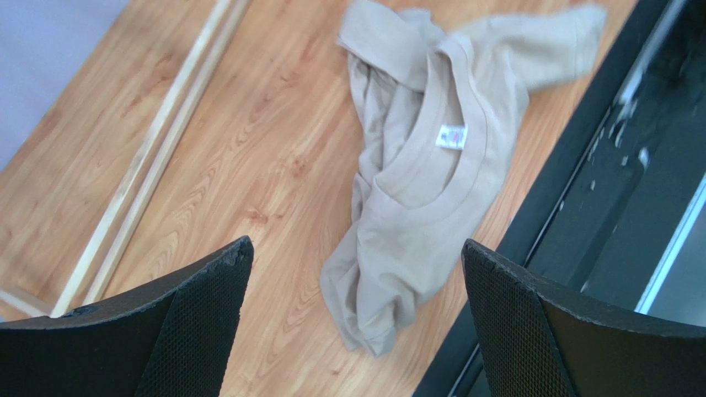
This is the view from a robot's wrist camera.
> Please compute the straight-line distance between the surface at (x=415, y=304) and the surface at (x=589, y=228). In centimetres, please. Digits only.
23.0
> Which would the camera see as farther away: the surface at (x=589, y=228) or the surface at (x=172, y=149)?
surface at (x=172, y=149)
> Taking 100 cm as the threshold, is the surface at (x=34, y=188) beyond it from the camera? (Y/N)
N.
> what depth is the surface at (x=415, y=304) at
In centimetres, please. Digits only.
37.4
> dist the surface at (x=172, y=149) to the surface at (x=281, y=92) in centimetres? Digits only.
18.0
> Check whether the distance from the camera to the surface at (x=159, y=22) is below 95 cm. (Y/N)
Y.
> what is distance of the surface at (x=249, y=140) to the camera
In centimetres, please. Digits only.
51.3
